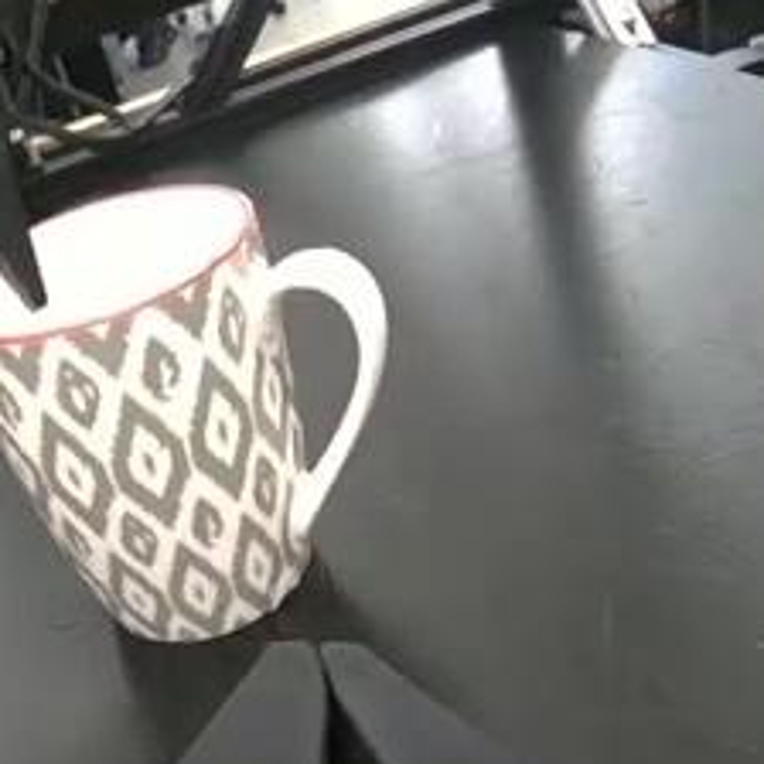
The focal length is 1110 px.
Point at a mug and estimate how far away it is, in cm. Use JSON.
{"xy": [131, 380], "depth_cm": 25.1}
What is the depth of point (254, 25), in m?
0.699
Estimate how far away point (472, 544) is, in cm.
30.2
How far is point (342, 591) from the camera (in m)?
0.303
